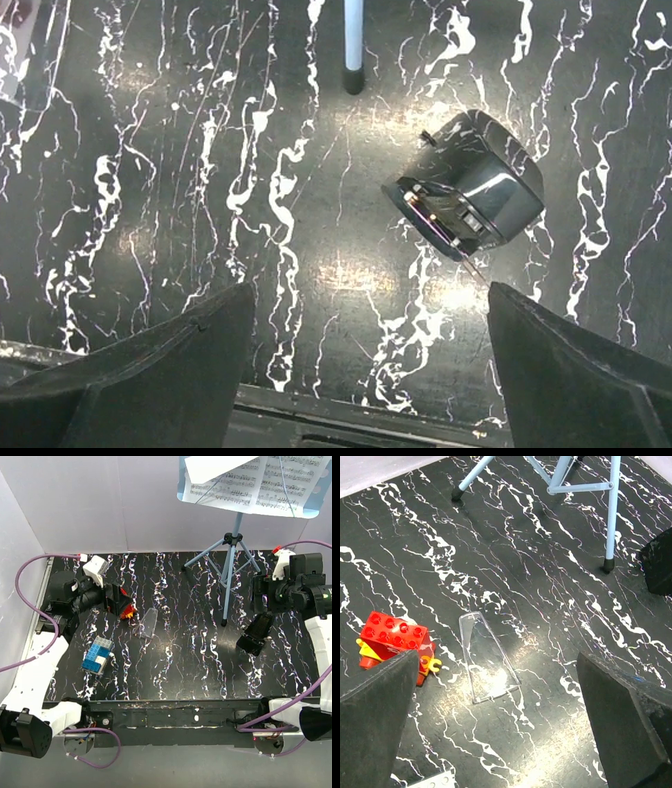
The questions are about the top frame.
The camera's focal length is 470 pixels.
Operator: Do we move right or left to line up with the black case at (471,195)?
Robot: right
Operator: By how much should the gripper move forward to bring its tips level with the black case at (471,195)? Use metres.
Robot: 0.101 metres
